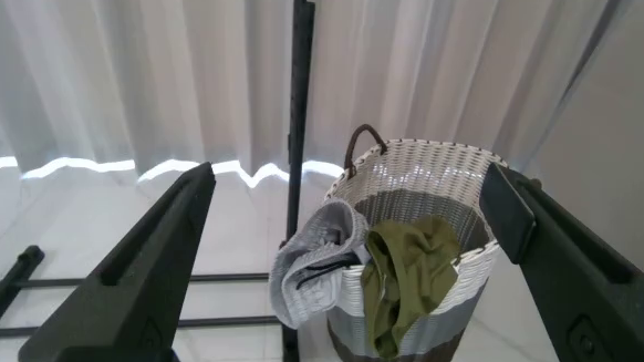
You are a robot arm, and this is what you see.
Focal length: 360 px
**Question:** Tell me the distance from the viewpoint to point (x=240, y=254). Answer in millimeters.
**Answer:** 1119 millimeters

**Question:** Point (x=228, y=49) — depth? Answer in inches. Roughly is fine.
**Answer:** 48 inches

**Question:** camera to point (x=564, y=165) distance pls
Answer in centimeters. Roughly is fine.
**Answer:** 119 centimeters

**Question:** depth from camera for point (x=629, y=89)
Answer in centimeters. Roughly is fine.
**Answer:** 101 centimeters

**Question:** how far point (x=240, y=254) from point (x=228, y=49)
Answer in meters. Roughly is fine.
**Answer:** 0.68 meters

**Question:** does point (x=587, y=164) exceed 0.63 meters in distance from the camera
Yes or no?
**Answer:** yes

